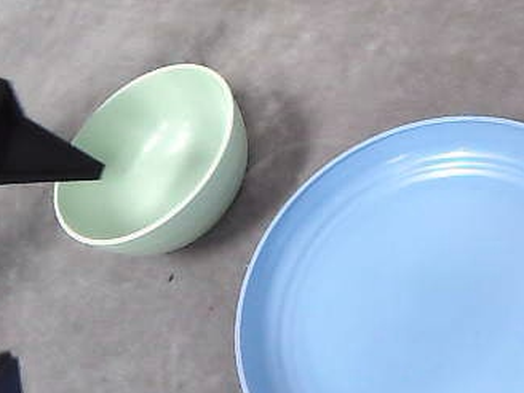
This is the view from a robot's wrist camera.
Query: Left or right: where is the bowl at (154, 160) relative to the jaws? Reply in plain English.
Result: In the photo, the bowl at (154, 160) is found to the left of the gripper.
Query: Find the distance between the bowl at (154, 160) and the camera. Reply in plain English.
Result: Along the camera's viewing axis, the bowl at (154, 160) is 52.3 cm out.
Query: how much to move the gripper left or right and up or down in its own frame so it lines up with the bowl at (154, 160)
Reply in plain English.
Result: The sideways and vertical offset from the gripper's axis to the bowl at (154, 160) is 9.5 cm left and 9.0 cm down.
